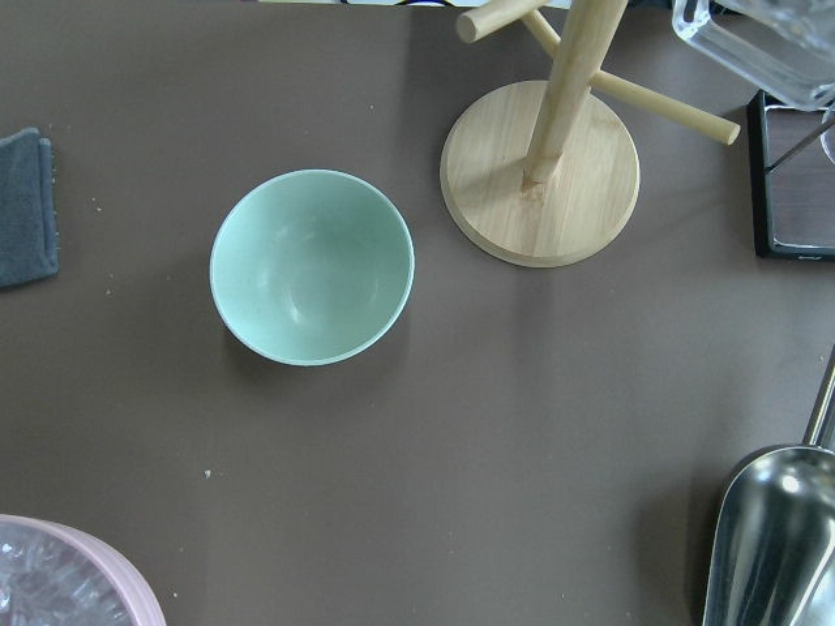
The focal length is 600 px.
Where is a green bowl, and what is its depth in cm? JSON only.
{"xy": [311, 266], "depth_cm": 44.4}
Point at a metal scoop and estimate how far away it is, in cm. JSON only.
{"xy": [773, 561], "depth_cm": 37.8}
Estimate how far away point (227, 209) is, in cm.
46.8
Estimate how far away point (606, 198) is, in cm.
44.9
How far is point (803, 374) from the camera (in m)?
0.428
